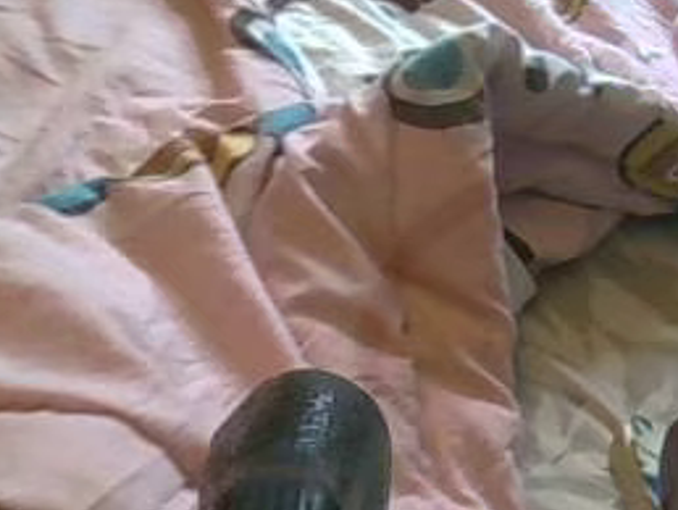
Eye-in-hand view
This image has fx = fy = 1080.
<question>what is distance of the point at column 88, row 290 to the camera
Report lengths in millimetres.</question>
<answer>352 mm</answer>
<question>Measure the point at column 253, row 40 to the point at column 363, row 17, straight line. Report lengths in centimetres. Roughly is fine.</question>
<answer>10 cm</answer>
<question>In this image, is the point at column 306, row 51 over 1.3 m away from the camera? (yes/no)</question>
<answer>No</answer>
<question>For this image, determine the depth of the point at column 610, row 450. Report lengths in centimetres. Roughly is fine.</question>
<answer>41 cm</answer>
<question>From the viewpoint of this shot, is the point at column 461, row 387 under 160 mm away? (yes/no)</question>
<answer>No</answer>
